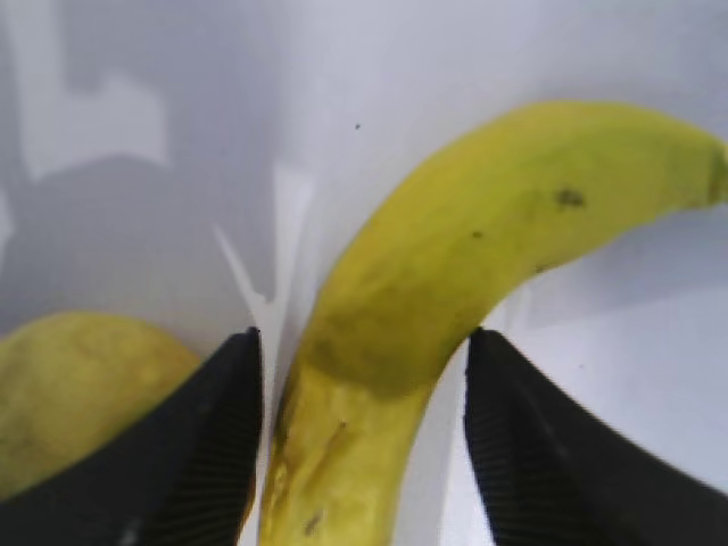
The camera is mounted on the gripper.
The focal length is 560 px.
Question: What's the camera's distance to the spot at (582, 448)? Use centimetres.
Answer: Close to 7.6 cm.

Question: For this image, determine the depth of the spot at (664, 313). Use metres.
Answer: 0.137 m.

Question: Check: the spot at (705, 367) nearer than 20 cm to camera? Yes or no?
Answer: Yes.

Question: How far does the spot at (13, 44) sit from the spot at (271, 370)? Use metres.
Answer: Estimated: 0.114 m.

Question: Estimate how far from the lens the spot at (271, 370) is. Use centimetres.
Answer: It's roughly 15.5 cm from the lens.

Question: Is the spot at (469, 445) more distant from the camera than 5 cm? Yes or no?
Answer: Yes.

